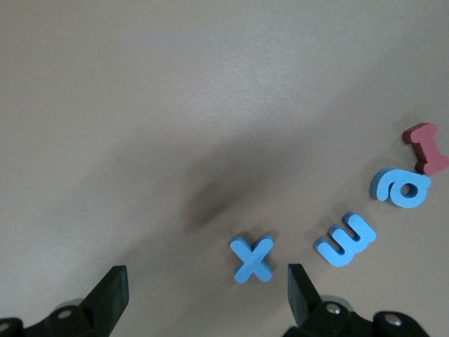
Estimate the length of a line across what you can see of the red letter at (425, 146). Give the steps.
Actual span ~ 3.4 cm
Edge pixels: (416, 125), (436, 172)
Apparent span = sqrt((436 - 416)**2 + (172 - 125)**2) = 51 px
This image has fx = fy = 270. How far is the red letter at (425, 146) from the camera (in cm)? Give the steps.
Distance from the camera = focal length * actual span / apparent span = 270 * 3.4 / 51 = 18.0 cm
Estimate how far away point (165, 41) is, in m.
0.170
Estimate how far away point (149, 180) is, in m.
0.184
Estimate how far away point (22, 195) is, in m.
0.186
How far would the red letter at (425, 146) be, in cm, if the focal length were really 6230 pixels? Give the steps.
Distance from the camera = focal length * actual span / apparent span = 6230 * 3.4 / 51 = 415.3 cm
